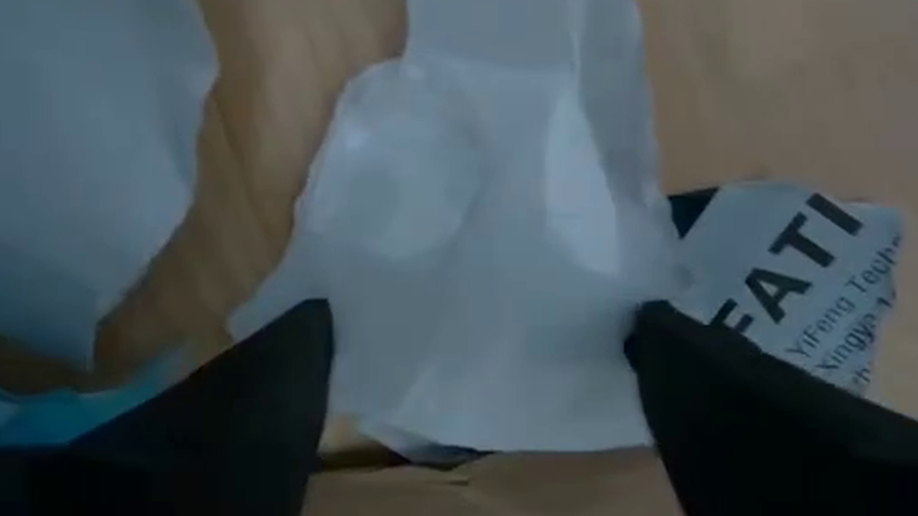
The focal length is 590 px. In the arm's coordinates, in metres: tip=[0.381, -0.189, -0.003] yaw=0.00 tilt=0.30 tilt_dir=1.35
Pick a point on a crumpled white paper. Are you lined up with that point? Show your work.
Crumpled white paper: at (485, 199)
Spot straight below the gripper: (470, 317)
Error right in the picture: about 0.002 m
Error up in the picture: about 0.022 m
Picture right, in the arm's axes = (cos(yaw), sin(yaw)) = (cos(0.00), sin(0.00)) = (1.000, 0.000)
Picture up, in the arm's axes = (-sin(yaw), cos(yaw)) = (0.000, 1.000)
Move = error right * picture right + error up * picture up = 0.002 * (1.000, 0.000) + 0.022 * (0.000, 1.000) = (0.002, 0.022) m
Goal = tip + move = (0.381, -0.189) + (0.002, 0.022) = (0.383, -0.167) m
Length of the move = sqrt(0.002^2 + 0.022^2) = 0.022 m
Lined up (within 0.02 m)? 0.022 >= 0.02, so no
